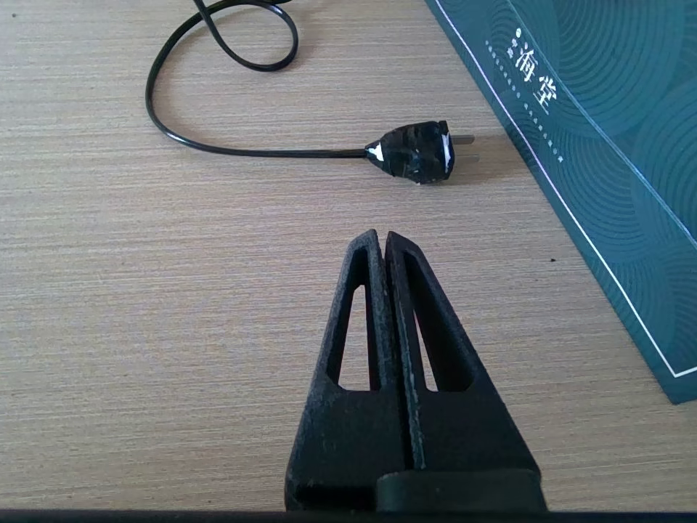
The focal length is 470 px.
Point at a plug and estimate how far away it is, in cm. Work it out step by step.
Position in the image: (414, 151)
Opposite edges: (415, 123), (426, 183)
Span in pixels = √((426 − 415)² + (183 − 123)²) = 61 px
Actual span ≈ 3.0 cm
Distance = focal length × actual span / span in pixels = 470 × 3.0 / 61 = 23.1 cm
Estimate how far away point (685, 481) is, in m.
0.194
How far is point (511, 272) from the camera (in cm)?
23.0
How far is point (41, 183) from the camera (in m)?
0.237
